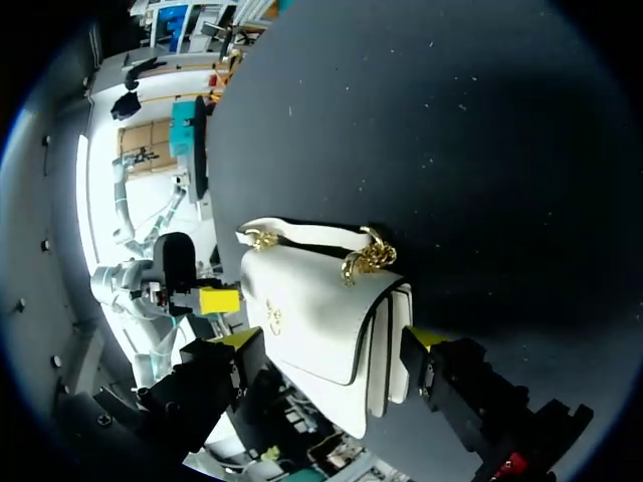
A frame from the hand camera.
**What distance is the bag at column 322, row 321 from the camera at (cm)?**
11.3 centimeters

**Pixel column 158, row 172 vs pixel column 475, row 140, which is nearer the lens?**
Pixel column 475, row 140

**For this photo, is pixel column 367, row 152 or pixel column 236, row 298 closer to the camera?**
Pixel column 367, row 152

